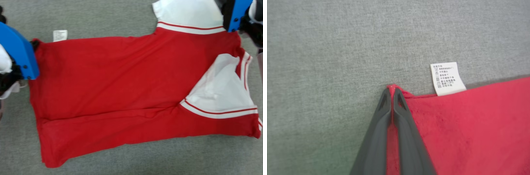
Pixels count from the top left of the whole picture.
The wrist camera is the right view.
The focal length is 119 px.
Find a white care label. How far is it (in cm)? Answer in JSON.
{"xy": [447, 79], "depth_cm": 10.6}
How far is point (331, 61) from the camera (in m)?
0.094
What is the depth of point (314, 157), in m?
0.086
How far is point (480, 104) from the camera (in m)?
0.107
